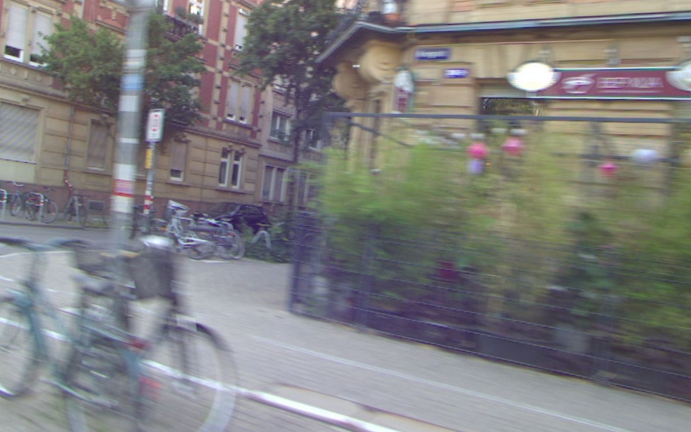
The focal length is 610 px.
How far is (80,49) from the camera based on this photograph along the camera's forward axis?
19531mm

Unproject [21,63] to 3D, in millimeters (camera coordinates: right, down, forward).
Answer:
(-12043, -5445, 21579)

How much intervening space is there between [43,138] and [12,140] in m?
1.18

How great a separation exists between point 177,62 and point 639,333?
1906cm

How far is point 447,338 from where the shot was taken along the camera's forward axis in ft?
21.9

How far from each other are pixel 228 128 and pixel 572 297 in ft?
88.8

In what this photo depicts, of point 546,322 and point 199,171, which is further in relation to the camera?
point 199,171

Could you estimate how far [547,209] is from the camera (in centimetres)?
638

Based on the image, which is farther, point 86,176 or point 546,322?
point 86,176

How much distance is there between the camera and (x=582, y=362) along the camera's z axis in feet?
20.1

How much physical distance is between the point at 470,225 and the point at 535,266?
1069 millimetres

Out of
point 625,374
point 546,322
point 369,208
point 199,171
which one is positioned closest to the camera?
point 625,374

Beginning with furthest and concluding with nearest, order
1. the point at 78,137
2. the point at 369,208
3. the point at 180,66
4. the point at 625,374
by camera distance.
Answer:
1. the point at 78,137
2. the point at 180,66
3. the point at 369,208
4. the point at 625,374

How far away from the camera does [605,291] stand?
6.07 metres

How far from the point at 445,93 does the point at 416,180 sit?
357 cm

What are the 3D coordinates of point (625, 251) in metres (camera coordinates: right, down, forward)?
(2.65, 0.32, 6.04)

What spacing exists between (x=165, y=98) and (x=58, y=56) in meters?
4.73

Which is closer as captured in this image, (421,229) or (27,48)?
(421,229)

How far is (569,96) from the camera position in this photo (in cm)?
925

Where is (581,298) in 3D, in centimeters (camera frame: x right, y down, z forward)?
(234, 79, 627)

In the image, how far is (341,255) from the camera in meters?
7.45

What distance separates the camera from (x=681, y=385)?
5826 mm

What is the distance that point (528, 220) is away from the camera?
683cm
